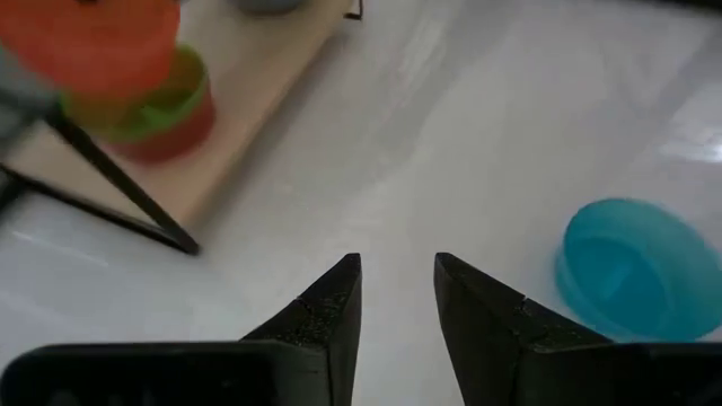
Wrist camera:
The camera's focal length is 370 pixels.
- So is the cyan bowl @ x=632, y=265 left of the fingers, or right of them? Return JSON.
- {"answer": "right"}
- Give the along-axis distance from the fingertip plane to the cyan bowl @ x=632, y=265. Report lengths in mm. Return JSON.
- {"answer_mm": 195}
